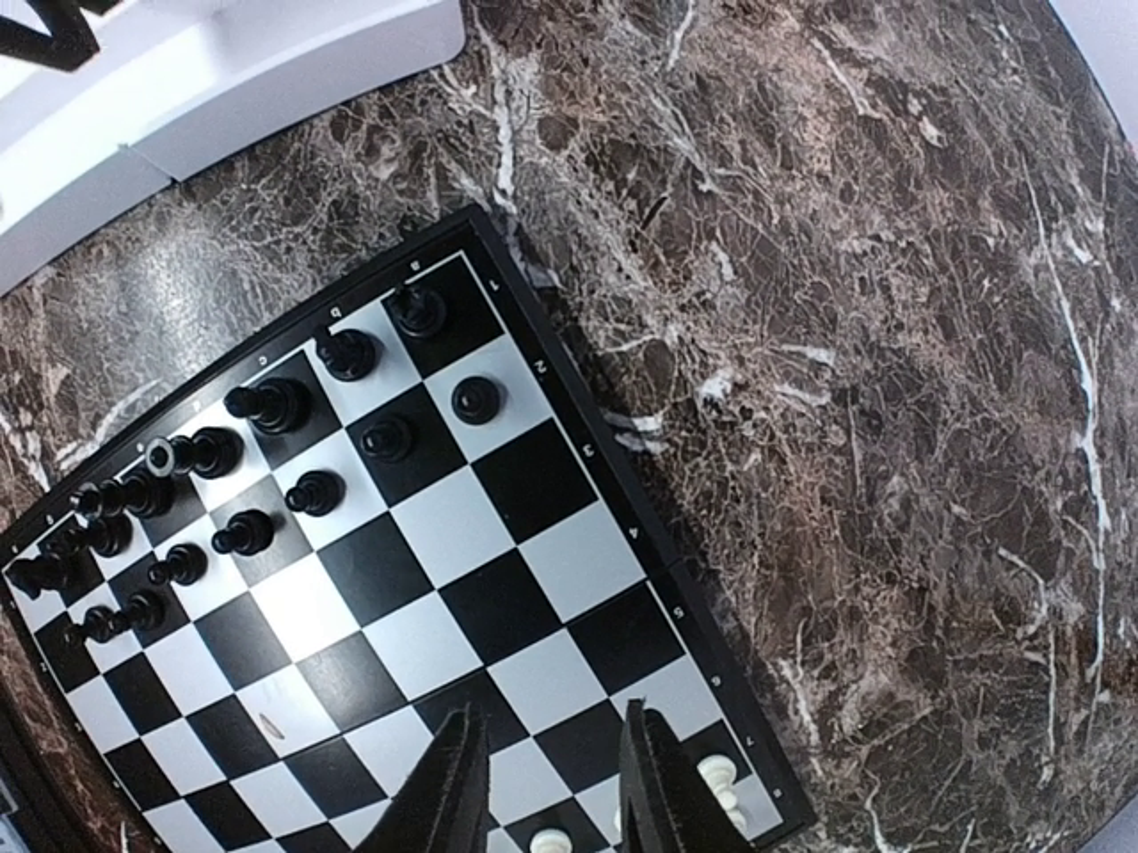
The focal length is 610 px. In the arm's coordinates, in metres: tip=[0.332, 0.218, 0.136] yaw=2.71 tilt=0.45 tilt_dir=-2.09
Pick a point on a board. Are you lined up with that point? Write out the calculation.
Board: at (500, 569)
Where the gripper would land: (541, 585)
Offset right in the image ~ -0.014 m
Offset up in the image ~ 0.006 m
Image right, in the arm's axes = (cos(yaw), sin(yaw)) = (cos(2.71), sin(2.71)) = (-0.908, 0.418)
Image up, in the arm's axes = (-sin(yaw), cos(yaw)) = (-0.418, -0.908)
Move = offset right * image right + offset up * image up = -0.014 * (-0.908, 0.418) + 0.006 * (-0.418, -0.908) = (0.010, -0.011) m
Target = tip + move = (0.332, 0.218) + (0.010, -0.011) = (0.342, 0.207) m
Length of the move = sqrt(0.010**2 + (-0.011)**2) = 0.015 m
Lined up (within 0.02 m)? 0.015 < 0.02, so yes
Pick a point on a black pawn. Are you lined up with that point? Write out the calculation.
Black pawn: at (246, 534)
Where the gripper would land: (541, 585)
Offset right in the image ~ -0.101 m
Offset up in the image ~ 0.017 m
Image right, in the arm's axes = (cos(yaw), sin(yaw)) = (cos(2.71), sin(2.71)) = (-0.908, 0.418)
Image up, in the arm's axes = (-sin(yaw), cos(yaw)) = (-0.418, -0.908)
Move = offset right * image right + offset up * image up = -0.101 * (-0.908, 0.418) + 0.017 * (-0.418, -0.908) = (0.085, -0.058) m
Target = tip + move = (0.332, 0.218) + (0.085, -0.058) = (0.417, 0.160) m
Length of the move = sqrt(0.085**2 + (-0.058)**2) = 0.103 m
Lined up (within 0.02 m)? 0.103 >= 0.02, so no
